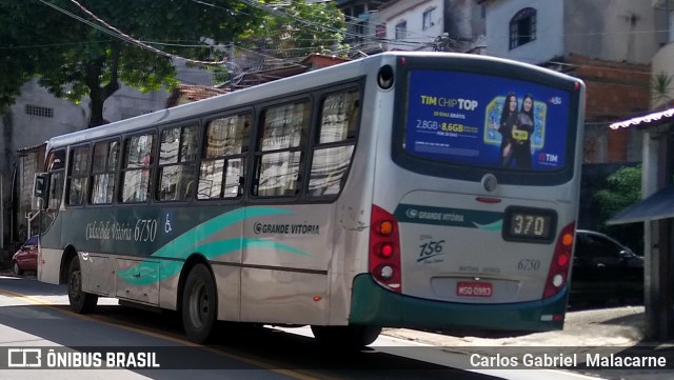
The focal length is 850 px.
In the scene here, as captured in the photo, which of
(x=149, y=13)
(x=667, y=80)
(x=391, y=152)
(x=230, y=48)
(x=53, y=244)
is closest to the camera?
(x=391, y=152)

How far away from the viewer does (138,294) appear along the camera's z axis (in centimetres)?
1184

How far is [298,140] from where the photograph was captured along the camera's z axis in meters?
8.84

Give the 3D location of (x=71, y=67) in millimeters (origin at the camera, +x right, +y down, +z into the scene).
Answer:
(-8383, -3851, 26688)

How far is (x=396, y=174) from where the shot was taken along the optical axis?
7703mm

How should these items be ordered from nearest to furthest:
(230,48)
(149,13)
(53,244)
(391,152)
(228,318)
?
(391,152)
(228,318)
(53,244)
(149,13)
(230,48)

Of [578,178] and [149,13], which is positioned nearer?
[578,178]

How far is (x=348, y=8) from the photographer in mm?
48438

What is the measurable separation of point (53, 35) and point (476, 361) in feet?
59.7

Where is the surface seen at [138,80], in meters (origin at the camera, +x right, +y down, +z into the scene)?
(-6.71, -3.70, 28.59)

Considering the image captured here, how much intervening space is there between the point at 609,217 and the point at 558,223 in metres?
10.3

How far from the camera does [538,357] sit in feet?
36.9

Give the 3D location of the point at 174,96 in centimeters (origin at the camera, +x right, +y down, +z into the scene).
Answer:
(-608, -350, 3164)

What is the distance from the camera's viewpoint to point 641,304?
16.3 m

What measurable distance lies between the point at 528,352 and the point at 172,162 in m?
5.55

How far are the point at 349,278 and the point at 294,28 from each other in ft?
93.9

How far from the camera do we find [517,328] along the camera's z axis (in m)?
8.28

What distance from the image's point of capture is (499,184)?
26.8 ft

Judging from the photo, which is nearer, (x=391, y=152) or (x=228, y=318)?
(x=391, y=152)

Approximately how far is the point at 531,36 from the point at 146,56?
12011mm

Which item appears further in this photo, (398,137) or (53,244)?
(53,244)

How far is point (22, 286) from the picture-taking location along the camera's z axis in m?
21.3

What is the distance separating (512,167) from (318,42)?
99.9 ft
